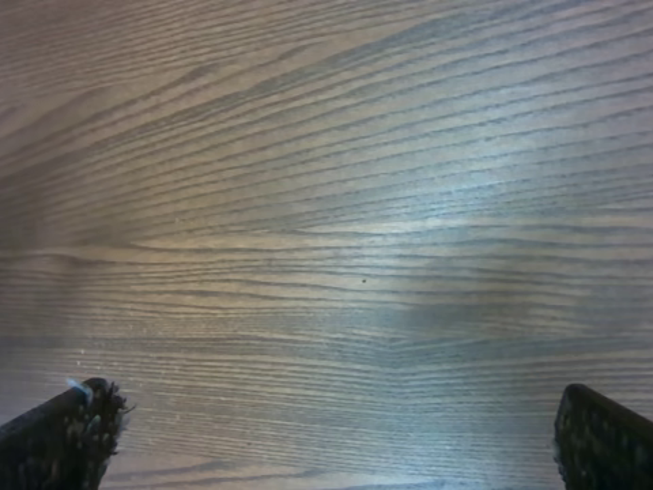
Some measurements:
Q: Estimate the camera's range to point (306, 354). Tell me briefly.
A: Depth: 0.30m.
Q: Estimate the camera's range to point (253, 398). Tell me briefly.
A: Depth: 0.31m.
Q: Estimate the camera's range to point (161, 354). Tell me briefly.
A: Depth: 0.34m.
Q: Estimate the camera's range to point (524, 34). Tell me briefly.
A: Depth: 0.24m.
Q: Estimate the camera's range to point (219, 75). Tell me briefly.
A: Depth: 0.31m.
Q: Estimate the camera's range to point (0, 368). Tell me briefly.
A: Depth: 0.39m.
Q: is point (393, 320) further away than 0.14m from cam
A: yes
